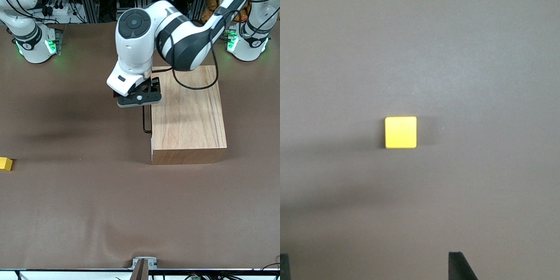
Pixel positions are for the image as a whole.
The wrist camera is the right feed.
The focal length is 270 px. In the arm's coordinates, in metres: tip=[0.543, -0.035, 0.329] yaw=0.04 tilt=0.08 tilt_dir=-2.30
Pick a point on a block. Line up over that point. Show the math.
Block: pixel (401, 132)
Where the gripper would land: (390, 159)
Offset right in the image: about 0.021 m
Offset up in the image: about 0.051 m
Image right, in the arm's axes = (cos(yaw), sin(yaw)) = (cos(0.04), sin(0.04)) = (0.999, 0.040)
Image up, in the arm's axes = (-sin(yaw), cos(yaw)) = (-0.040, 0.999)
Move = offset right * image right + offset up * image up = 0.021 * (0.999, 0.040) + 0.051 * (-0.040, 0.999) = (0.019, 0.052) m
Target = tip + move = (0.543, -0.035) + (0.019, 0.052) = (0.562, 0.017) m
Distance to move = sqrt(0.019^2 + 0.052^2) = 0.055 m
Already lined up (within 0.02 m)? 0.055 >= 0.02, so no
